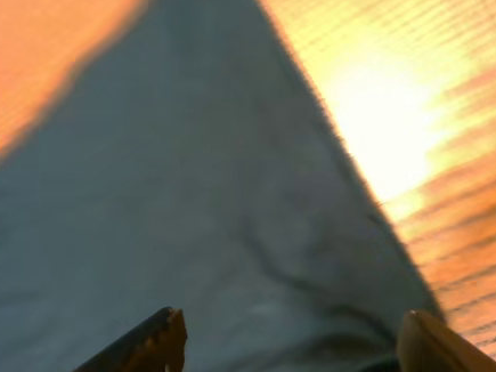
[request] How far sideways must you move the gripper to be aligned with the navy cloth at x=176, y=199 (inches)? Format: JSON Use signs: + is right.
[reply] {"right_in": -2.4}
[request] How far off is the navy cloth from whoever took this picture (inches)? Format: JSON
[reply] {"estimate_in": 7.8}
